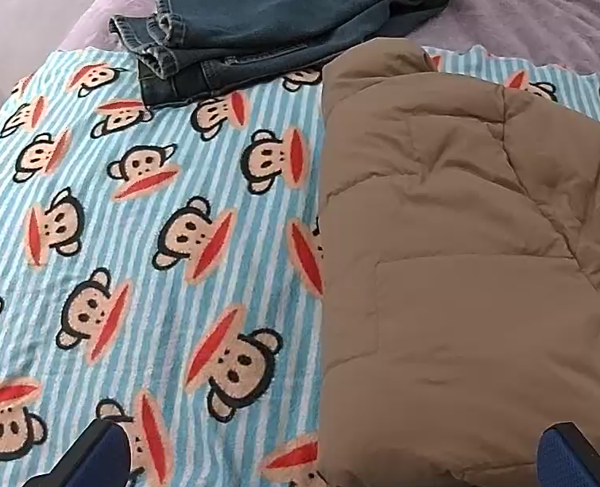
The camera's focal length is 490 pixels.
**Question:** Give the depth of point (386, 53) relative to the camera. In cm, please. Round it.
**Answer:** ~41 centimetres

**Question:** Give the depth of point (261, 291) relative to the camera. In cm, please. Round it.
**Answer:** ~42 centimetres

**Question:** Give the depth of point (485, 177) relative to the camera. In cm, please. Round it.
**Answer:** ~33 centimetres

**Question:** Give the depth of point (72, 433) relative to the camera. In cm, please. Round it.
**Answer:** ~36 centimetres

